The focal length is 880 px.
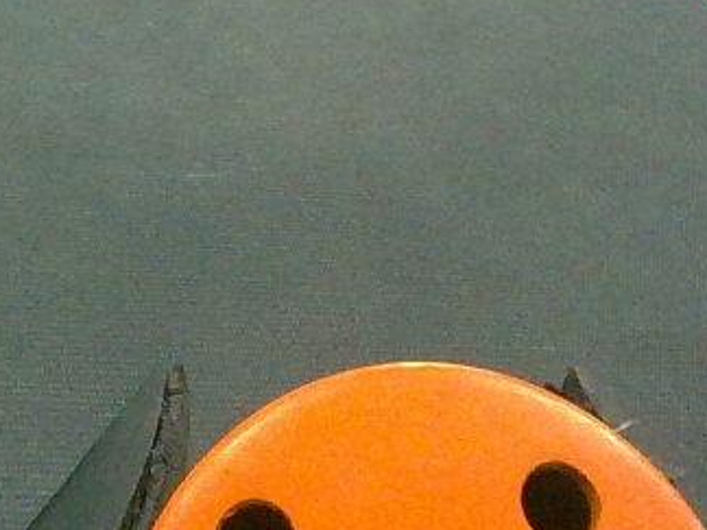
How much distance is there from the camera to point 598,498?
69 mm

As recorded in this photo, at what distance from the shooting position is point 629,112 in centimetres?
40.6

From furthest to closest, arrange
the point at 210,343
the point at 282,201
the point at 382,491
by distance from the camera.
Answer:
1. the point at 282,201
2. the point at 210,343
3. the point at 382,491

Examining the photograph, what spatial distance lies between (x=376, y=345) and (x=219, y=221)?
75mm

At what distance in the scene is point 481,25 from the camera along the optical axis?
436 mm

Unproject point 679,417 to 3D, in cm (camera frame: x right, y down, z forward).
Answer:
(10.6, 5.0, 29.9)

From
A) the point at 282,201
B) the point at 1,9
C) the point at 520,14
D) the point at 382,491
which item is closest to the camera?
the point at 382,491

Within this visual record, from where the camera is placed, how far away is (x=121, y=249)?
0.303 metres

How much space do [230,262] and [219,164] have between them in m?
0.050

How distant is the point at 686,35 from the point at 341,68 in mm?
191

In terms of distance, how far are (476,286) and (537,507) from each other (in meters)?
0.251

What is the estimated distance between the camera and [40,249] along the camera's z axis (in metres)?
0.298

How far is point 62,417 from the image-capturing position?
10.22 inches

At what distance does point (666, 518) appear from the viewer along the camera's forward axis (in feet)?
0.231

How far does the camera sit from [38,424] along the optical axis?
0.257 meters

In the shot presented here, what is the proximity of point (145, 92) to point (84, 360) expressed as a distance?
0.442ft

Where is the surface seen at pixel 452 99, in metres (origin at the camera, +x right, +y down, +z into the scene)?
(0.044, -0.074, 0.391)

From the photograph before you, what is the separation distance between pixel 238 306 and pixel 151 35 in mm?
159

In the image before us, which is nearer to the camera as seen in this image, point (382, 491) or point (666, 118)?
point (382, 491)

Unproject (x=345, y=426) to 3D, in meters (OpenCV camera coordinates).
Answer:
(-0.001, 0.013, 0.070)

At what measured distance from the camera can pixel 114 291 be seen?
0.957ft

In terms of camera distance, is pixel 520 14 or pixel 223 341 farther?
pixel 520 14

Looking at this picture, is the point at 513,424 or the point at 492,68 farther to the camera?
the point at 492,68
